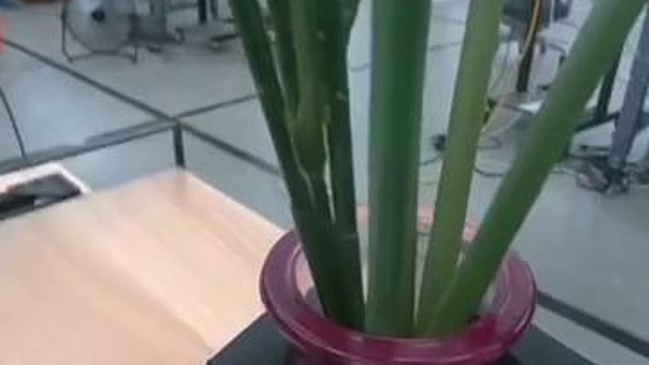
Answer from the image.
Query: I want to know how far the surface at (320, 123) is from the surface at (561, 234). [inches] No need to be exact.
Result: 97
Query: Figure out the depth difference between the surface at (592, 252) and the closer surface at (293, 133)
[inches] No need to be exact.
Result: 85
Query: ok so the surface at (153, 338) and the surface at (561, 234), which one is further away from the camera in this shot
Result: surface at (561, 234)
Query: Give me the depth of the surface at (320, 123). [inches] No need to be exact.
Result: 3
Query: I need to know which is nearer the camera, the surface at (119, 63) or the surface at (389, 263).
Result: surface at (389, 263)
